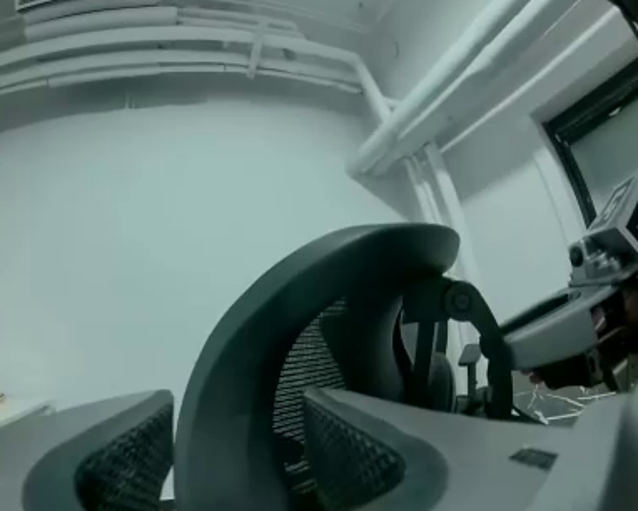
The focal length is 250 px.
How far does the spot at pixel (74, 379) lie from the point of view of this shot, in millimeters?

797

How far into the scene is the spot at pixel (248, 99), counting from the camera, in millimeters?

1782

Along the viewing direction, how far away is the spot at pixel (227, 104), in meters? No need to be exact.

1.69

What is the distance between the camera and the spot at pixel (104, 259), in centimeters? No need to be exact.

103

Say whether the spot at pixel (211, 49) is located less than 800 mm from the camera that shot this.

no

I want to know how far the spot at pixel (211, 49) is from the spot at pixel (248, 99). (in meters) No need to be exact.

0.49

